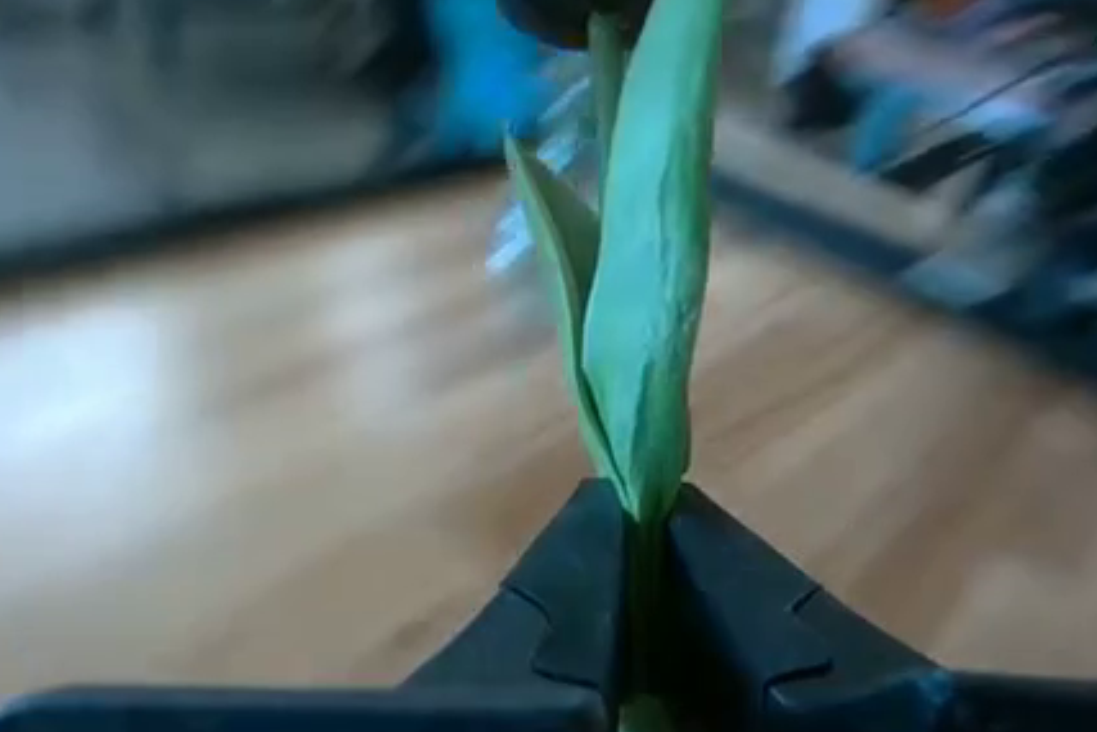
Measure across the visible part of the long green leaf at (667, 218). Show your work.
Physical span ≈ 1.3 cm
Opposite edges: (606, 212), (708, 223)
Span in pixels = √((708 − 606)² + (223 − 212)²) = 103 px
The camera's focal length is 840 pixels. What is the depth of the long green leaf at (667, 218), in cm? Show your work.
Depth = focal length × physical span / span in pixels = 840 × 1.3 / 103 = 10.6 cm
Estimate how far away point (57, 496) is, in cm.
29.0
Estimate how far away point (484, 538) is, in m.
0.310
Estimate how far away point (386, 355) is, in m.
0.393
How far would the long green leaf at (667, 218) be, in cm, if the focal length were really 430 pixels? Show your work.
Depth = focal length × physical span / span in pixels = 430 × 1.3 / 103 = 5.4 cm
